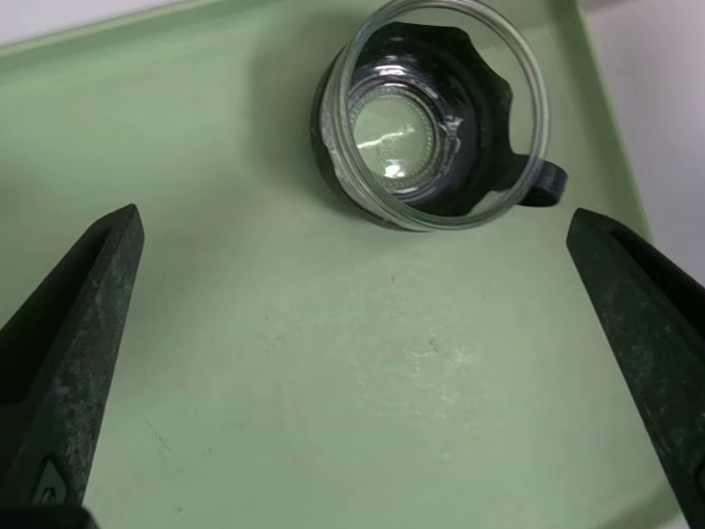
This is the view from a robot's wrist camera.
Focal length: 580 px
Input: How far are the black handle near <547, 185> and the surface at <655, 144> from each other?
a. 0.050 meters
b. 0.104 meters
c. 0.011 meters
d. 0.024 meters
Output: b. 0.104 meters
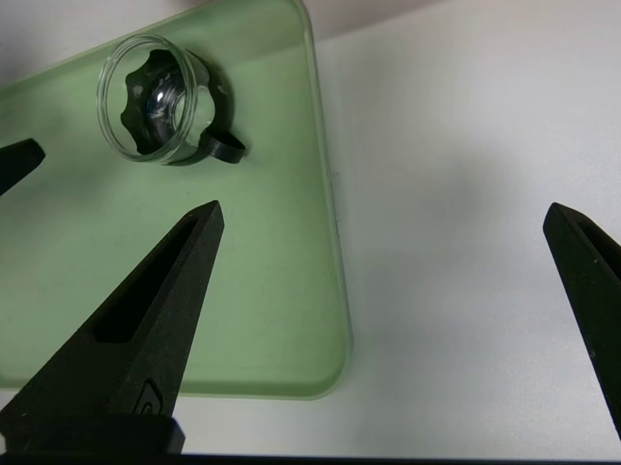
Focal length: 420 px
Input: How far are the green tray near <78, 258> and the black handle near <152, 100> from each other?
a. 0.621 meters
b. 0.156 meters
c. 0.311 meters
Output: b. 0.156 meters
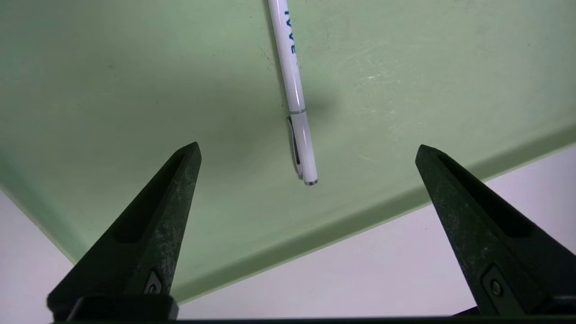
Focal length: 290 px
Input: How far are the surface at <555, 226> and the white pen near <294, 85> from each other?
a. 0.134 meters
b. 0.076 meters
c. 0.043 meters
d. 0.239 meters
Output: d. 0.239 meters
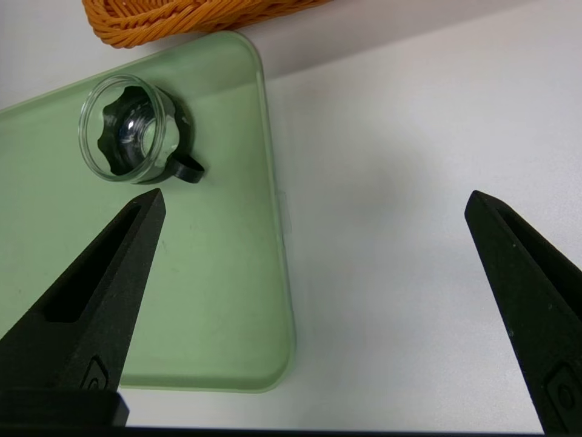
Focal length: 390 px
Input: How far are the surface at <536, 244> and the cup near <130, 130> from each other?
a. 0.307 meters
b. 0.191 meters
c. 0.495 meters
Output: a. 0.307 meters
